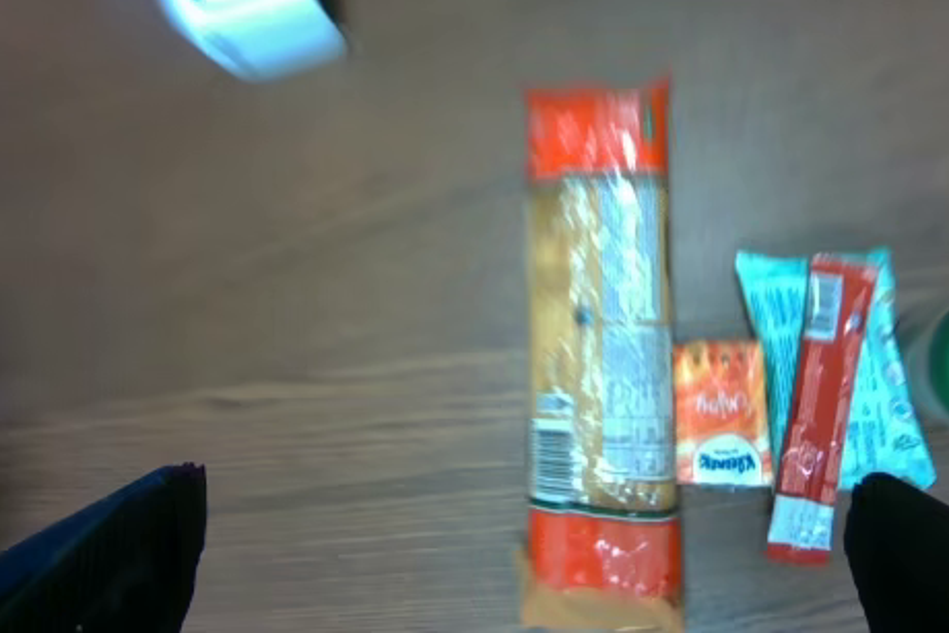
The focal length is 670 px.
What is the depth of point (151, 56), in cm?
48.8
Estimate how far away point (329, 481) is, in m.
0.420
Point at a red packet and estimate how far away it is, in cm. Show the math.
Pixel: (840, 285)
Endpoints: (797, 561), (845, 262)
Apparent span = √((845 − 797)² + (561 − 262)²) = 303 px
Real span ≈ 15.6 cm
Distance = focal length × real span ÷ apparent span = 670 × 15.6 ÷ 303 = 34.5 cm
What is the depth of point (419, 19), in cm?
44.7
